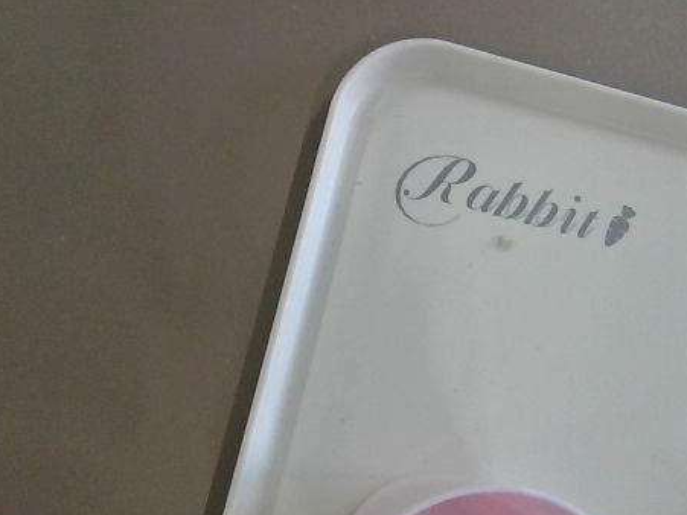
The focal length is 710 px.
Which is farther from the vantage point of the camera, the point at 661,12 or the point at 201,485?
the point at 661,12

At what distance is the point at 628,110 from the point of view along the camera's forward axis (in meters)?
0.26

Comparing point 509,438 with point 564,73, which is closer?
point 509,438

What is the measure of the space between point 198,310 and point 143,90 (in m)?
0.08

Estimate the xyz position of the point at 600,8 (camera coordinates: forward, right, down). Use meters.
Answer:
(0.269, 0.099, -0.096)

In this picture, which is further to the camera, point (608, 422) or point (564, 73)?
point (564, 73)

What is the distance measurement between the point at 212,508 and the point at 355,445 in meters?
0.05

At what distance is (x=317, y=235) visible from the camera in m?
0.24

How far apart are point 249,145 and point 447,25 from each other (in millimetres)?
87

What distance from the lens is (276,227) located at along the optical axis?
0.812ft

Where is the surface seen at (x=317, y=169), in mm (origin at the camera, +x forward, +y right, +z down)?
(240, -9, -29)

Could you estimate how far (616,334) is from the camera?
0.25 meters

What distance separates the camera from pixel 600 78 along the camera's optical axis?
26.5 cm

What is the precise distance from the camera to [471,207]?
252mm

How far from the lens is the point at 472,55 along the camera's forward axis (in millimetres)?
250

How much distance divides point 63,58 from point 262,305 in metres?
0.11

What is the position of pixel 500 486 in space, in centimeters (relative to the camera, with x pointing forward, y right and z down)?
(23.4, 5.3, 7.7)

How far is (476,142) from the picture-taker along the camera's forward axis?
0.840 feet

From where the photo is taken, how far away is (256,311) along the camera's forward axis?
9.54 inches

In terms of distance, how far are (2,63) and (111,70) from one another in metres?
0.04
